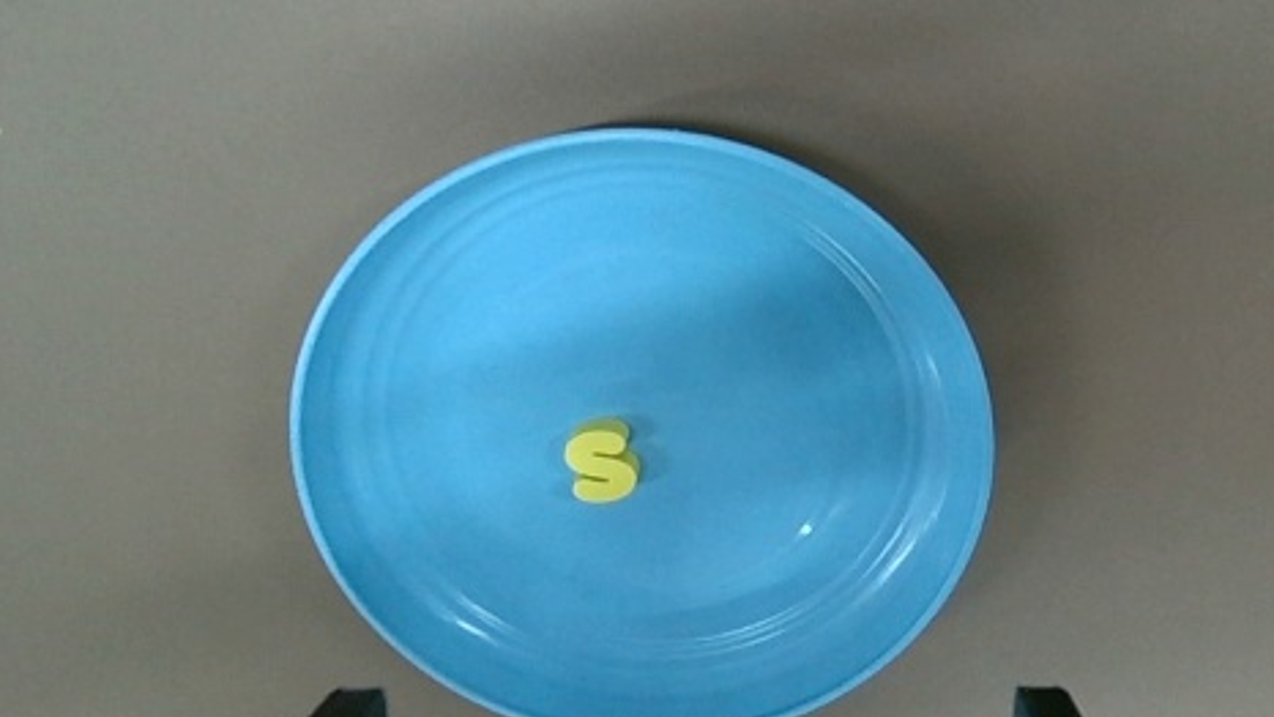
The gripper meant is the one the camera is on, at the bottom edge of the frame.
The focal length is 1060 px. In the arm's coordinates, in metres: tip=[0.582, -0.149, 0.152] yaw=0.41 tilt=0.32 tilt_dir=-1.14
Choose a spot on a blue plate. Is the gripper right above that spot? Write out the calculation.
Blue plate: at (687, 285)
Spot straight below the gripper: (729, 321)
Gap right in the picture ≈ -0.011 m
Gap up in the picture ≈ 0.011 m
Picture right, in the arm's axes = (cos(yaw), sin(yaw)) = (cos(0.41), sin(0.41)) = (0.917, 0.399)
Picture up, in the arm's axes = (-sin(yaw), cos(yaw)) = (-0.399, 0.917)
Move = gap right · picture right + gap up · picture up = -0.011 · (0.917, 0.399) + 0.011 · (-0.399, 0.917) = (-0.014, 0.006) m
New position = tip + move = (0.582, -0.149) + (-0.014, 0.006) = (0.568, -0.143) m
Distance to move = √((-0.014)² + 0.006²) = 0.015 m
Lined up (within 0.02 m)? 0.015 < 0.02, so yes
